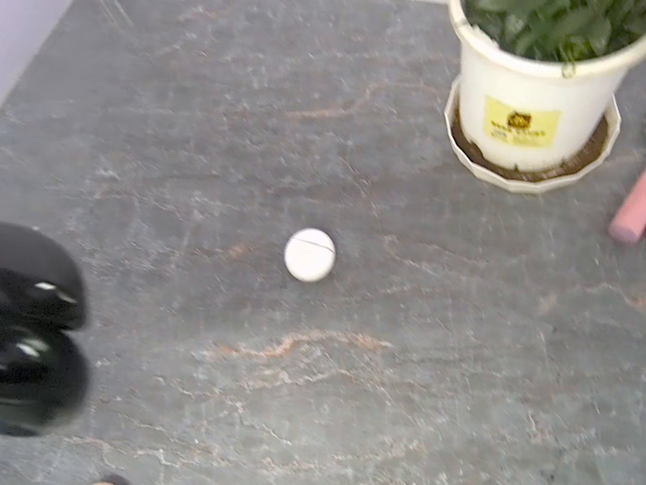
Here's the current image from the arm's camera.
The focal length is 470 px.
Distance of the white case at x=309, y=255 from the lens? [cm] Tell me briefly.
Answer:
46.3 cm or so.
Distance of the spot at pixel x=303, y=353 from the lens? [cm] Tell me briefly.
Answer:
43.5 cm or so.
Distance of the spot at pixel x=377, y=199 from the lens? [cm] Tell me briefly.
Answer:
49.4 cm or so.
